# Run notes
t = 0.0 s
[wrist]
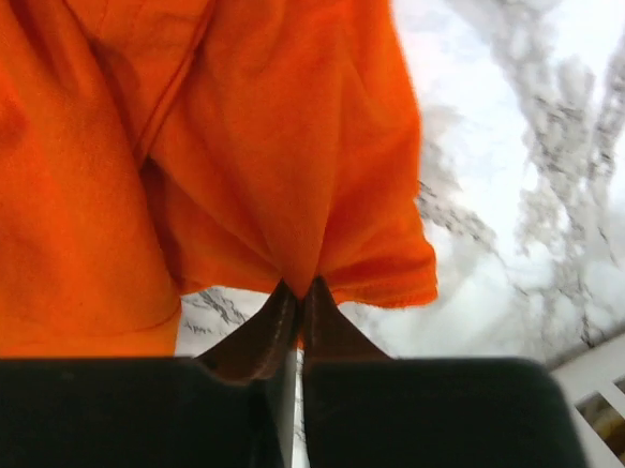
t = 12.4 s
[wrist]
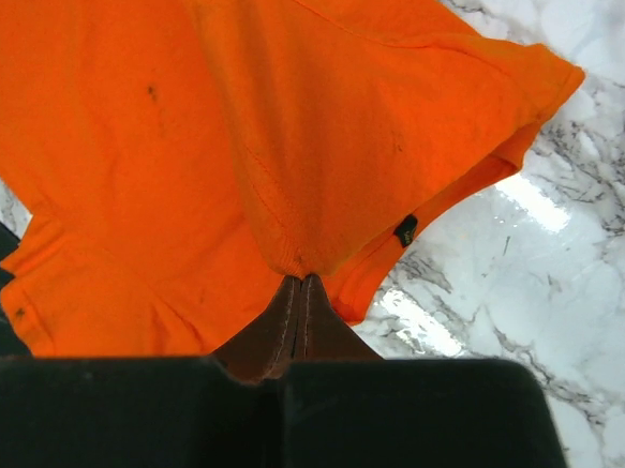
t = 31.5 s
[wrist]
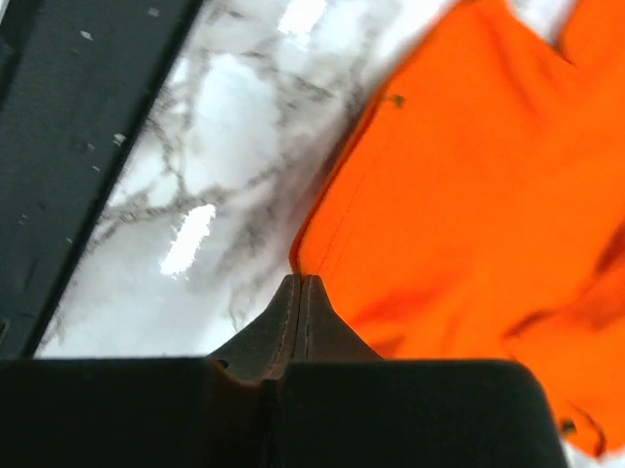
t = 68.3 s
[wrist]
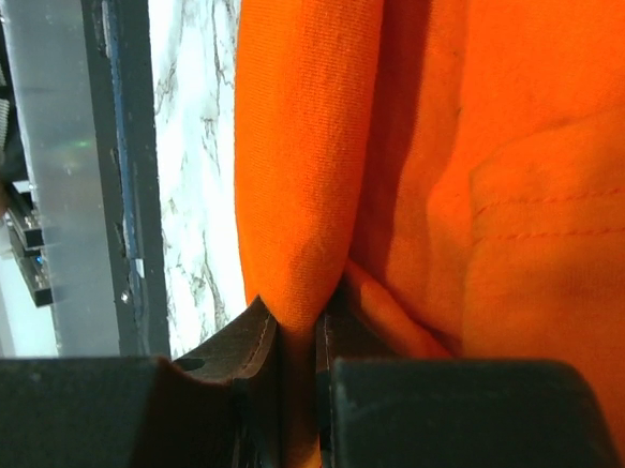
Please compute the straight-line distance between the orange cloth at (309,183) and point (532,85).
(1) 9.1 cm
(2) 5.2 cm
2
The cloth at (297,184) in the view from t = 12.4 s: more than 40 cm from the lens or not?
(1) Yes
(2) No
2
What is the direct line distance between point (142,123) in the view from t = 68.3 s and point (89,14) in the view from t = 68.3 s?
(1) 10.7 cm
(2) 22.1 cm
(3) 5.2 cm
1
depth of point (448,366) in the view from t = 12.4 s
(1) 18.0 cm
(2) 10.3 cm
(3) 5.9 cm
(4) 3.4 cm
4
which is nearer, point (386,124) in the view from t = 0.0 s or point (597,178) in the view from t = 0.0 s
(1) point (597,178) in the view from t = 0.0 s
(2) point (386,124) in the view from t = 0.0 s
2
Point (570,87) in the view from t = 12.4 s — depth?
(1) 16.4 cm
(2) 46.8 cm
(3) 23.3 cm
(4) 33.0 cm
3
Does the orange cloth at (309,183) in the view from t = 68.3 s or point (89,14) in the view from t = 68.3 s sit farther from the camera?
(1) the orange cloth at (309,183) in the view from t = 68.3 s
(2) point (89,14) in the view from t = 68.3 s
2
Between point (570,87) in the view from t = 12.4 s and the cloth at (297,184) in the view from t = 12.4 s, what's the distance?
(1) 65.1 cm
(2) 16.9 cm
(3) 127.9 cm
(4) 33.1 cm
2
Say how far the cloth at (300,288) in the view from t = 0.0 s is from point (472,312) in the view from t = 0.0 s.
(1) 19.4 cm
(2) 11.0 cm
2
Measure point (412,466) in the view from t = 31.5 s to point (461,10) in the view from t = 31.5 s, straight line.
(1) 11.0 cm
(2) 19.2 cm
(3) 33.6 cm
2
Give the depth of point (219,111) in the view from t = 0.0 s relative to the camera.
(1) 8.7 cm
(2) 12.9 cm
2
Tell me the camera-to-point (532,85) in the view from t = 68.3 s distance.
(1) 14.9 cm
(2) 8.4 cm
2
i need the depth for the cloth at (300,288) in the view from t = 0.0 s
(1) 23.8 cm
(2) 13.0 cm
2
